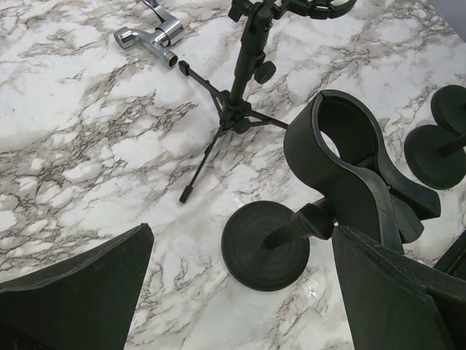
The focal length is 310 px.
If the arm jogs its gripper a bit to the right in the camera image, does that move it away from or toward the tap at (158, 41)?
Away from
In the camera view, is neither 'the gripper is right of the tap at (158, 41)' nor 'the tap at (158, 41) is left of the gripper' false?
Yes
